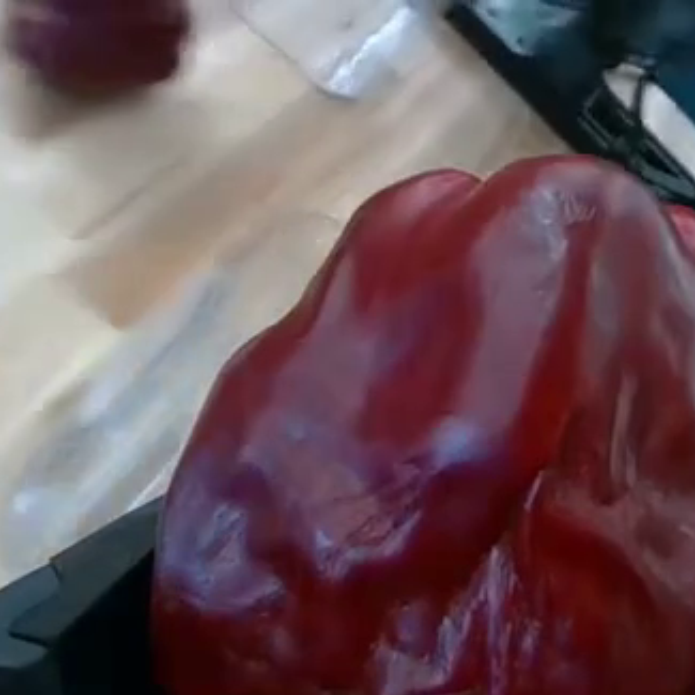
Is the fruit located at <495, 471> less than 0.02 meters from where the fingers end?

nope

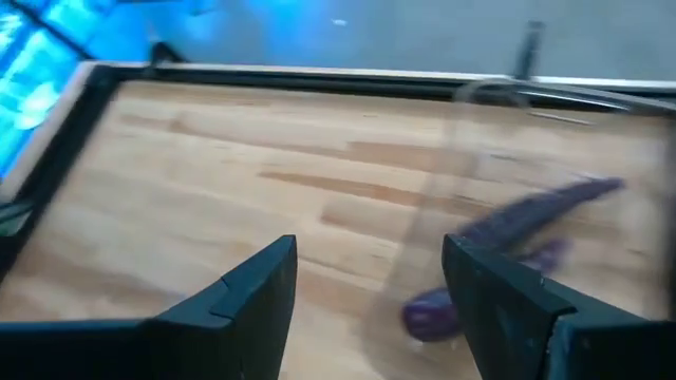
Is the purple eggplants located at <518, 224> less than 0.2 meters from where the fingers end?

nope

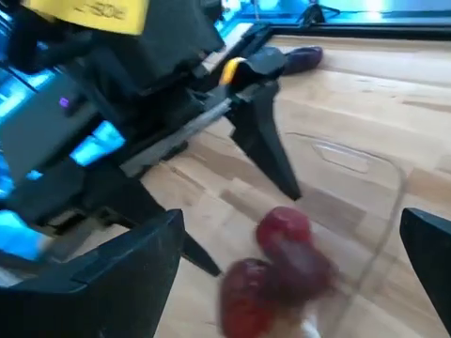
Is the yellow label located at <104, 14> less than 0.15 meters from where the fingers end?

yep

